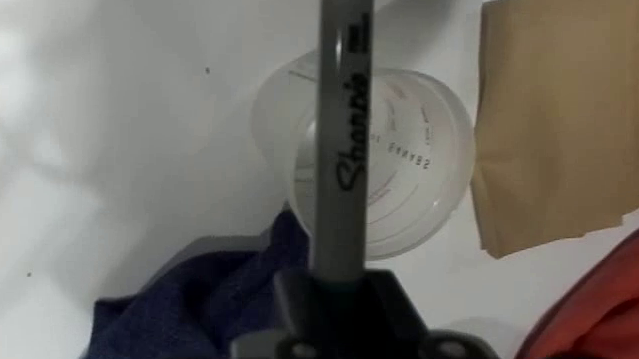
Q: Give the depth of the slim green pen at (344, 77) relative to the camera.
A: approximately 16.0 centimetres
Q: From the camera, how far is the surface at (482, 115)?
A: approximately 49.6 centimetres
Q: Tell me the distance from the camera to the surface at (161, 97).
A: approximately 41.4 centimetres
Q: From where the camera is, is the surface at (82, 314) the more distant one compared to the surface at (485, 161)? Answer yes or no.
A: no
